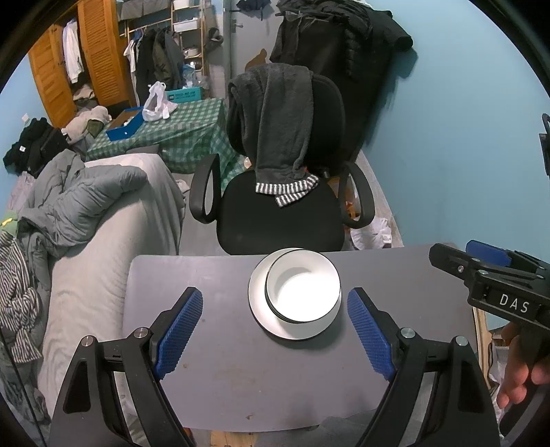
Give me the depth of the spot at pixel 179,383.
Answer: 27.2 centimetres
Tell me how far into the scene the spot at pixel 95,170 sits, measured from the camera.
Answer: 66.8 centimetres
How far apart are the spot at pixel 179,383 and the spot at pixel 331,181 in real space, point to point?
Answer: 97.4 centimetres
